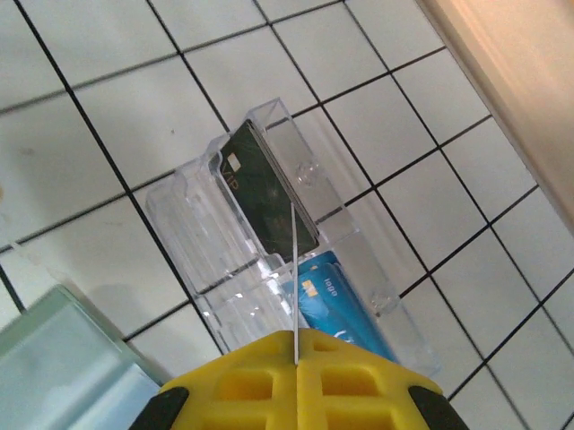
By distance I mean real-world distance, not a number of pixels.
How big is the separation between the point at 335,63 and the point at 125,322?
316 millimetres

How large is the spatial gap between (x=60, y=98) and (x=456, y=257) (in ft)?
1.272

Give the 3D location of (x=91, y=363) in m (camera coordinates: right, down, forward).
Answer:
(-0.135, 0.100, 0.242)

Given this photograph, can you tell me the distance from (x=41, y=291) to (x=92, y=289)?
3.3 cm

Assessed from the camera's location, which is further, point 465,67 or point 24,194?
point 465,67

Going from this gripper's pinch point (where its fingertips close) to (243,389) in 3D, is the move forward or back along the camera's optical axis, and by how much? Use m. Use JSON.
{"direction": "back", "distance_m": 0.022}

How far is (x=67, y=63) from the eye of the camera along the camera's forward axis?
0.292m

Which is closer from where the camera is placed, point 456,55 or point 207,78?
point 207,78

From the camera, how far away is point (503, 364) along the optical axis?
0.342 metres

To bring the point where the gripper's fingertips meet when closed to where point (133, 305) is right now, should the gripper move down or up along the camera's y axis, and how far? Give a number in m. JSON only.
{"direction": "down", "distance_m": 0.031}

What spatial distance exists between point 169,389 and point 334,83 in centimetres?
35.3

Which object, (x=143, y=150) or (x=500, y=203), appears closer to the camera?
(x=143, y=150)

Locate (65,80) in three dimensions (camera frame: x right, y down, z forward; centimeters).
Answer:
(-18.3, -11.4, 28.9)

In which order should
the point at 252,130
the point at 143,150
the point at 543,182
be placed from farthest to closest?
the point at 543,182, the point at 143,150, the point at 252,130

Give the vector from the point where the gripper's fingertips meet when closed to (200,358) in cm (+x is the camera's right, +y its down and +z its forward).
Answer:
(-6.8, 7.2, 17.5)

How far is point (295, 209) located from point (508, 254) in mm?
287

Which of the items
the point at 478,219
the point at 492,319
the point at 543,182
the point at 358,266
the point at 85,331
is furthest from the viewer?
the point at 543,182

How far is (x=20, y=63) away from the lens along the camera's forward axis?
281mm

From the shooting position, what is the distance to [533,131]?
16.53 inches

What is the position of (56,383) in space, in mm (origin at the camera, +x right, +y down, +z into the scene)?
(-153, 110, 233)

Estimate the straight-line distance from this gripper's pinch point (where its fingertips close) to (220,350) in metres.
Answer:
0.200

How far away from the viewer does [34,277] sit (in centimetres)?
25.0

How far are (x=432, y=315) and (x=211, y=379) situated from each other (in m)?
0.313

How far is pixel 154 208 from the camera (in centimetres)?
28.4

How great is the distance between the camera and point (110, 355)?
24.7 centimetres

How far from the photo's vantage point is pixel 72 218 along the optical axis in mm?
266

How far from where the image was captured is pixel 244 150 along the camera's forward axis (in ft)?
0.746
